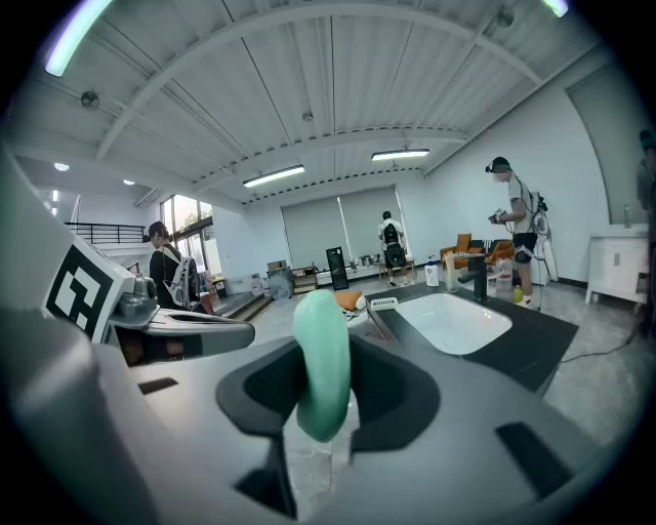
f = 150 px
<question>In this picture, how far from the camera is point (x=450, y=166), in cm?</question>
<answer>278.3 centimetres</answer>
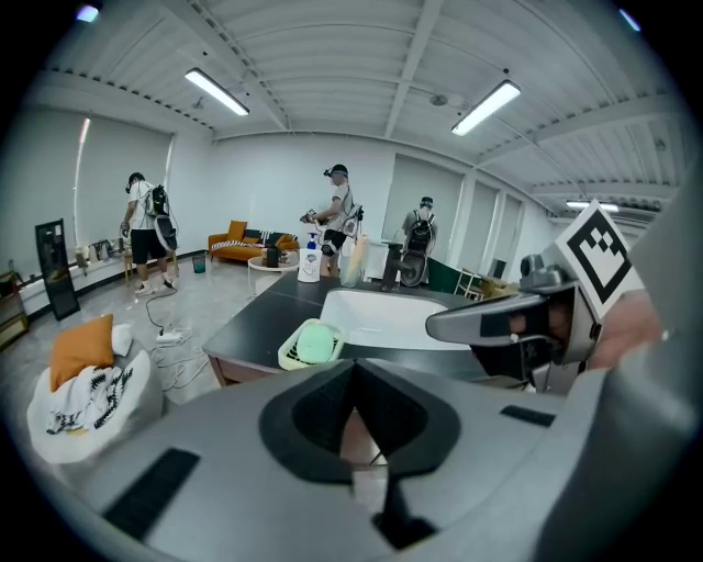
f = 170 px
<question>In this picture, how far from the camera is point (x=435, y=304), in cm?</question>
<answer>56.8 centimetres</answer>
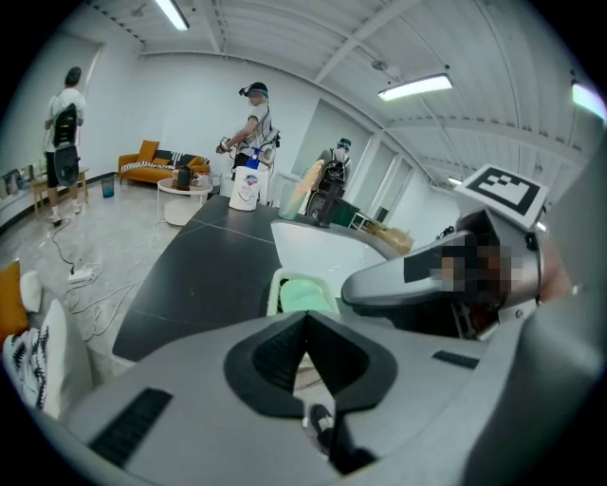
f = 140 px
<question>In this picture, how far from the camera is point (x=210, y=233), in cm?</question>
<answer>23.1 centimetres</answer>
